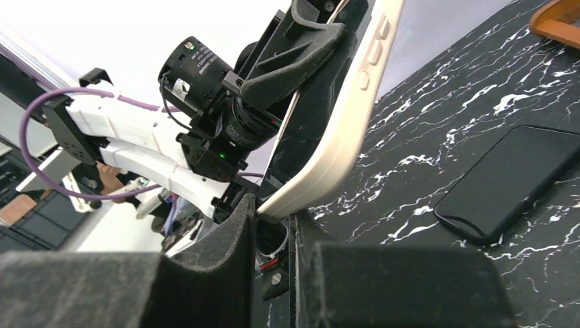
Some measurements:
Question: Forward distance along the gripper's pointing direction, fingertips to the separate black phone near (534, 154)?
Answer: 123 millimetres or so.

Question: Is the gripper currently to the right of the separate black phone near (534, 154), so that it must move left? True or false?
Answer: False

